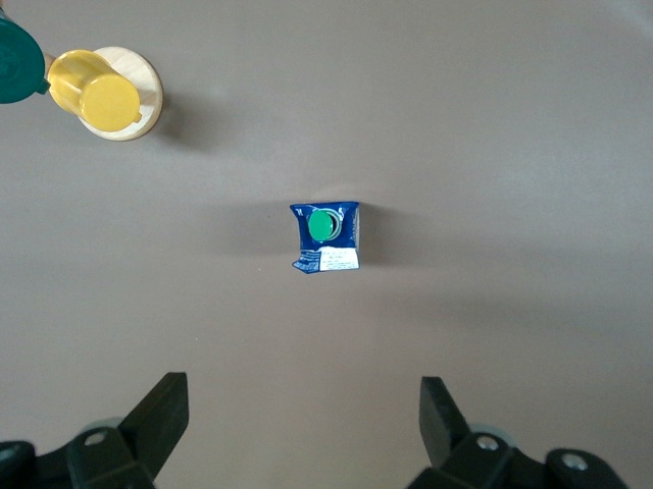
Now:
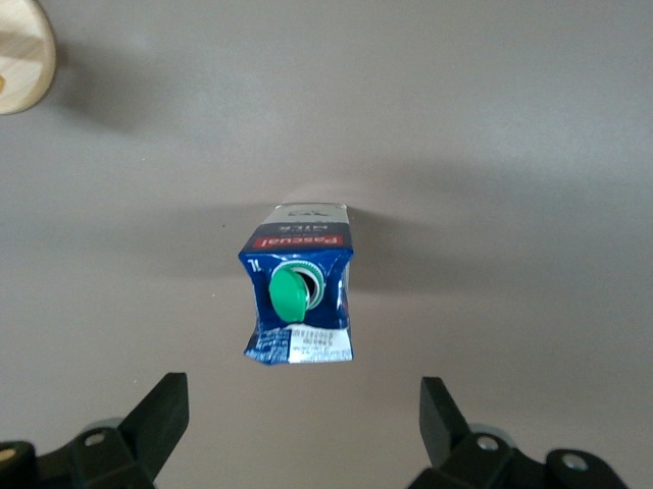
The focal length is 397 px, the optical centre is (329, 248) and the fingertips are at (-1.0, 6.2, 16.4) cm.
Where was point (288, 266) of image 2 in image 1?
[319, 211]
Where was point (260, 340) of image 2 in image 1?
[302, 255]
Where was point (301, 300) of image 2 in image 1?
[327, 227]
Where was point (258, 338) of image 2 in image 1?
[301, 254]
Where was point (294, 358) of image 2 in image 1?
[323, 267]
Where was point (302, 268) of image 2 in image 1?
[328, 212]
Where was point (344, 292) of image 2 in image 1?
[354, 227]
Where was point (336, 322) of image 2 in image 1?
[349, 244]
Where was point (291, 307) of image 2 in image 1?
[321, 231]
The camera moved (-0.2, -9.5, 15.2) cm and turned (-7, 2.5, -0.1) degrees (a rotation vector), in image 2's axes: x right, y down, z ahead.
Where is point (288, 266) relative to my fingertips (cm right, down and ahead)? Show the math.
In image 1: (319, 211)
Lens distortion: small
With the camera's turn undone = (319, 211) rotated by (7, -2.5, 0.1) degrees = (301, 161)
Shift in y = 161 - 266 = -105 px
Pixels from centre = 161 - 248 = -87 px
Depth = (focal length × move down - pixels from centre × move ahead) / shift = (397 × (-9.5) - (-87) × 15.2) / (-105) = (-3771.5 - (-1322.4)) / (-105) = -2449.1 / (-105) = 23.3 cm
Right of the camera = (x - centre x) × depth / focal length = (288 - 329) × 23.3 / 397 = -2.4 cm
Down from the camera = (y - centre y) × depth / focal length = (266 - 248) × 23.3 / 397 = 1.1 cm
Offset = (right, down, depth) - fingertips = (-2.4, 1.1, 23.3) - (-1.0, 6.2, 16.4) = (-1.4, -5.1, 6.9) cm
If I closed now, would that point be between the fingertips? no
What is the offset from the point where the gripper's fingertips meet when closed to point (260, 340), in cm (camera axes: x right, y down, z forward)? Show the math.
In image 1: (302, 255)
Lens distortion: small
With the camera's turn undone = (302, 255) rotated by (7, -2.5, 0.1) degrees = (284, 206)
Shift in y = 206 - 340 = -134 px
Pixels from centre = 206 - 248 = -42 px
Depth = (focal length × move down - pixels from centre × move ahead) / shift = (397 × (-9.5) - (-42) × 15.2) / (-134) = (-3771.5 - (-638.4)) / (-134) = -3133.1 / (-134) = 23.4 cm
Right of the camera = (x - centre x) × depth / focal length = (260 - 329) × 23.4 / 397 = -4.1 cm
Down from the camera = (y - centre y) × depth / focal length = (340 - 248) × 23.4 / 397 = 5.4 cm
Offset = (right, down, depth) - fingertips = (-4.1, 5.4, 23.4) - (-1.0, 6.2, 16.4) = (-3.1, -0.8, 7.0) cm
If I closed now, would that point be between the fingertips? no
